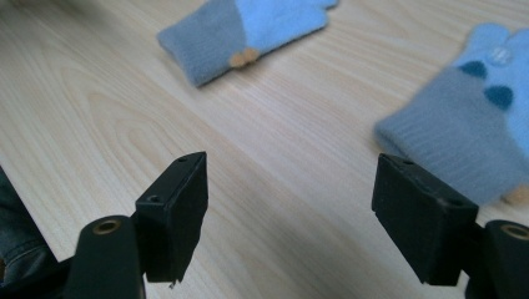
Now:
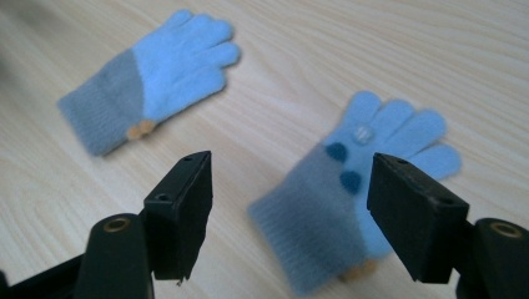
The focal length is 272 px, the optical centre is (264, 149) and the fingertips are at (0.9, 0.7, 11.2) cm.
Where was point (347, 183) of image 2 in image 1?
[496, 96]
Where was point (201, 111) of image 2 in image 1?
[302, 47]
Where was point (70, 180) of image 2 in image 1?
[165, 110]
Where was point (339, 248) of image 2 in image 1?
[498, 165]
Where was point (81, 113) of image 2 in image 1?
[184, 41]
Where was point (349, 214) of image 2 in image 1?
[502, 132]
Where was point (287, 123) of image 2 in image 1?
[400, 56]
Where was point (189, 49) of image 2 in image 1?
out of view
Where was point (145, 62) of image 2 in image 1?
[244, 2]
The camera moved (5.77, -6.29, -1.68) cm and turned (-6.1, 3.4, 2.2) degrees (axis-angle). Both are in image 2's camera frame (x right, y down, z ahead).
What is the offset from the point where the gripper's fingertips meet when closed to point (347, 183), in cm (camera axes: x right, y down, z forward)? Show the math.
In image 1: (496, 96)
Lens distortion: small
With the camera's turn undone = (496, 96) rotated by (6.1, -3.4, -2.2) degrees = (473, 60)
Disparity in x = 473 - 347 = 126 px
Pixels from centre = 473 - 264 = 209 px
Depth = (focal length · move right - pixels from centre · move ahead) / disparity = (272 · 5.77 - 209 · (-1.68)) / 126 = (1569.44 - (-351.12)) / 126 = 1920.56 / 126 = 15.2 cm
Right of the camera = (x - centre x) · depth / focal length = (347 - 264) · 15.2 / 272 = 4.6 cm
Down from the camera = (y - centre y) · depth / focal length = (183 - 149) · 15.2 / 272 = 1.9 cm
From the fingertips = (right, down, depth) - fingertips = (4.6, 1.9, 15.2) - (0.9, 0.7, 11.2) = (3.7, 1.2, 4.0) cm
Between the fingers? no
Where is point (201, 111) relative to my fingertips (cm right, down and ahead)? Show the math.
In image 1: (302, 47)
Lens distortion: small
With the camera's turn undone = (302, 47) rotated by (6.1, -3.4, -2.2) degrees = (282, 12)
Disparity in y = 12 - 111 = -99 px
Pixels from centre = 12 - 149 = -137 px
Depth = (focal length · move down - pixels from centre · move ahead) / disparity = (272 · (-6.29) - (-137) · (-1.68)) / (-99) = (-1710.88 - 230.16) / (-99) = -1941.04 / (-99) = 19.6 cm
Right of the camera = (x - centre x) · depth / focal length = (201 - 264) · 19.6 / 272 = -4.5 cm
Down from the camera = (y - centre y) · depth / focal length = (111 - 149) · 19.6 / 272 = -2.7 cm
From the fingertips = (right, down, depth) - fingertips = (-4.5, -2.7, 19.6) - (0.9, 0.7, 11.2) = (-5.4, -3.4, 8.4) cm
Between the fingers? no
